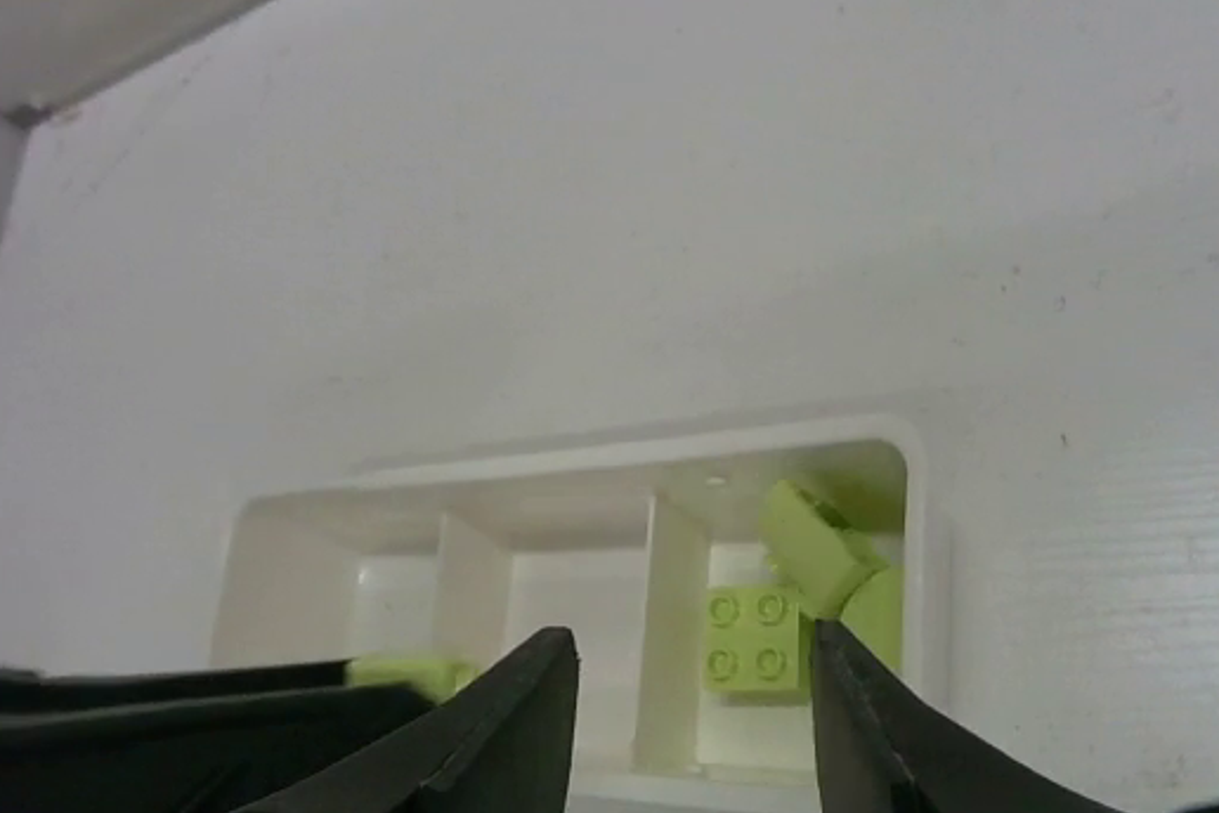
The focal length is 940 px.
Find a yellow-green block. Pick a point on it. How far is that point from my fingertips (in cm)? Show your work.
Where the fingertips would meet: pixel (692, 645), depth ≈ 14.9 cm
Yellow-green block: pixel (754, 622), depth ≈ 27.6 cm
Ahead = object depth − fingertip depth = 27.6 − 14.9 = 12.7 cm
Right of the fingertips ≈ 1.4 cm
Down from the fingertips ≈ 1.0 cm
Distance = √(ahead² + right² + down²) = √(12.7² + 1.4² + 1.0²) = 12.8 cm
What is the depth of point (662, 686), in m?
0.281
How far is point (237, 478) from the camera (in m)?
0.458
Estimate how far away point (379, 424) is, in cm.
41.8
